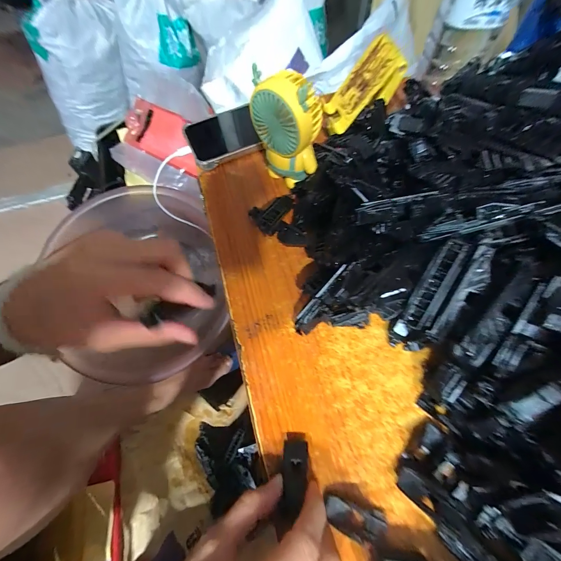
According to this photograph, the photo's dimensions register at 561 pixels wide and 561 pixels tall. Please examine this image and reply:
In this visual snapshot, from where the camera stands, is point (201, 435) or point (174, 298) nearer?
point (174, 298)

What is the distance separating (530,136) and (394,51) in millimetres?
172

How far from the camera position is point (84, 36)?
0.822 meters

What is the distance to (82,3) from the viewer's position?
32.19 inches

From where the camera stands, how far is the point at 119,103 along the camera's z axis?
0.952m

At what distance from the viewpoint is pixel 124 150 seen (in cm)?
76.9

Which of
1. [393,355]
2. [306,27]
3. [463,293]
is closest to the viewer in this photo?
[463,293]

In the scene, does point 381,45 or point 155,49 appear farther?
point 155,49

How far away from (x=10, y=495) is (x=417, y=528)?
0.257 m

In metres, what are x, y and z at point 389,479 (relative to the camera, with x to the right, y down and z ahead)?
(0.080, 0.146, 0.196)

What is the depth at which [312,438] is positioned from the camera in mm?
208

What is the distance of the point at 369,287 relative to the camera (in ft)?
0.712

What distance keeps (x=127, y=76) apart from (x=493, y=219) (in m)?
1.158

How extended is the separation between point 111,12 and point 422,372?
127.7 cm

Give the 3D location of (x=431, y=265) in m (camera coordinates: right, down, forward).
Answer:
(0.120, -0.012, 0.212)

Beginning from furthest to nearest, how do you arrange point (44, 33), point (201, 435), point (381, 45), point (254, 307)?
point (44, 33) > point (201, 435) > point (381, 45) > point (254, 307)

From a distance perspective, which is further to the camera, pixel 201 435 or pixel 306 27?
pixel 306 27

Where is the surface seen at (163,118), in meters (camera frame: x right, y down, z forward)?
(-0.331, -0.458, 0.754)

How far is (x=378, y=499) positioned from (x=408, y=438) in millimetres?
47

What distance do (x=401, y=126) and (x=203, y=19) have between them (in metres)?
0.894

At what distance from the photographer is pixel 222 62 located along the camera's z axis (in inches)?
22.70

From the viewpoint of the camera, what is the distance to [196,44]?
81.8 cm

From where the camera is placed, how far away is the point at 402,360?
0.230 m
